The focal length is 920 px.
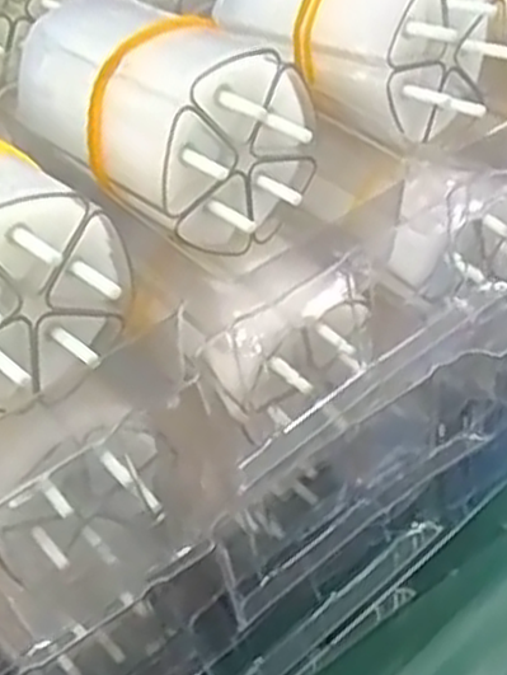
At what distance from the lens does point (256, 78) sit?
6.82 inches

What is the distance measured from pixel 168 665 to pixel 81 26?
137 mm

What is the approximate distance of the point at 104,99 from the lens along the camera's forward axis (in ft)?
0.58

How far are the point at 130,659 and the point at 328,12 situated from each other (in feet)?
0.48

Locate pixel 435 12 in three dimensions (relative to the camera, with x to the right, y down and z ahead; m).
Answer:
(0.037, -0.066, 0.191)

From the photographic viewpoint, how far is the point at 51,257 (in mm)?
151

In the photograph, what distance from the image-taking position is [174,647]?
19.6 centimetres

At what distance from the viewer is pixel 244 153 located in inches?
7.00

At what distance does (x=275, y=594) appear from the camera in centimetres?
18.8

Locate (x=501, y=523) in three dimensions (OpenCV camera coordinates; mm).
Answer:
(78, 58, 287)

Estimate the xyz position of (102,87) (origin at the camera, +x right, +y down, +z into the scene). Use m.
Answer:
(-0.029, -0.047, 0.177)

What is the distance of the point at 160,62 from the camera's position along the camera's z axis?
177mm

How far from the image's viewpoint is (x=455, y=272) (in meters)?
0.21

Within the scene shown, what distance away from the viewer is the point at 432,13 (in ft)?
0.63
